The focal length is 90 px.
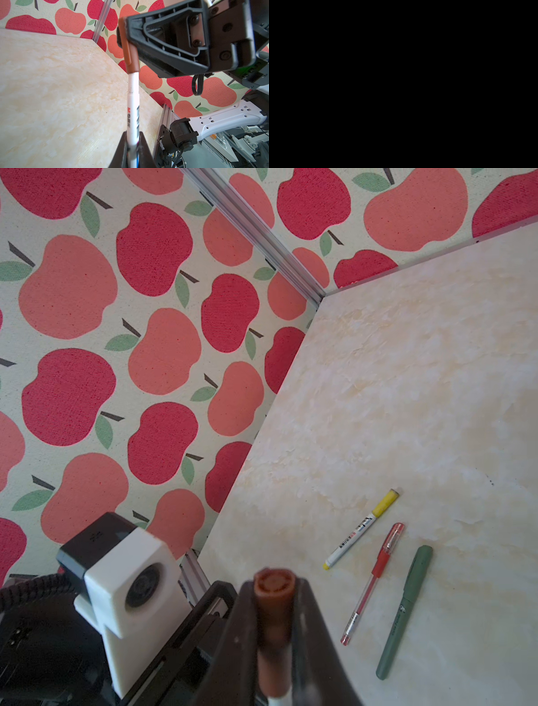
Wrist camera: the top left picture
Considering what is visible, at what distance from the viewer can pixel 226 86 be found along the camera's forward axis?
51.7 cm

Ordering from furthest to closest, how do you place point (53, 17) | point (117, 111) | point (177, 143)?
point (53, 17)
point (117, 111)
point (177, 143)

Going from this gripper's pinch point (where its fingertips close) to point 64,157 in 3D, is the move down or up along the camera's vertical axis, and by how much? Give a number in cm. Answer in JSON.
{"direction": "down", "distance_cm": 11.3}

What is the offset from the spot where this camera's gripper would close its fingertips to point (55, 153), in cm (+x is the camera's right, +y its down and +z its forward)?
(-17.6, 10.1, 12.0)

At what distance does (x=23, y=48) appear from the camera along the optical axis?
0.35 metres

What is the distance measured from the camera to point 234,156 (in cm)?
63.2

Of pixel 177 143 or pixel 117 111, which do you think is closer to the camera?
pixel 177 143

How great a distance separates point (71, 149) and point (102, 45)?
710mm

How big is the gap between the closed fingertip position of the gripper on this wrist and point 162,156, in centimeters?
35.7

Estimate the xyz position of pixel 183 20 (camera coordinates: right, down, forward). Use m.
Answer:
(0.050, -0.056, 0.092)

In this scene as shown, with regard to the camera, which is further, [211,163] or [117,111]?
[211,163]

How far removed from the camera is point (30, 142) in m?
0.20

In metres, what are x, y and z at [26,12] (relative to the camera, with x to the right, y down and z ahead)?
(-0.458, -0.279, 0.406)

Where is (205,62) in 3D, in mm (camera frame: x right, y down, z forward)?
(67, -17, 86)

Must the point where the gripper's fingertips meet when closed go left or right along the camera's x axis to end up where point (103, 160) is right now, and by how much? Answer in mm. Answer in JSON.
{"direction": "left", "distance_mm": 78}

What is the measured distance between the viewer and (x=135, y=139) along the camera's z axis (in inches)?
2.88

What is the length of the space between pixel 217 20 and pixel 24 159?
1.196ft

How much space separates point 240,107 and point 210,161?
1.340ft

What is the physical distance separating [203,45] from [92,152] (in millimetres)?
319

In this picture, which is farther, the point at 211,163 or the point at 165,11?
the point at 211,163

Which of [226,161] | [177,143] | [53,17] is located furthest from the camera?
[226,161]

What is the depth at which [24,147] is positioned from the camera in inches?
7.73

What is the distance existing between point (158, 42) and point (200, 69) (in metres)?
0.05

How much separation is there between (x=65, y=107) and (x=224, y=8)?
15.10 inches

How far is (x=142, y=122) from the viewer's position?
437 mm

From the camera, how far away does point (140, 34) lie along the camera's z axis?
0.229 feet

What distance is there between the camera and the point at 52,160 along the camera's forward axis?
0.20m
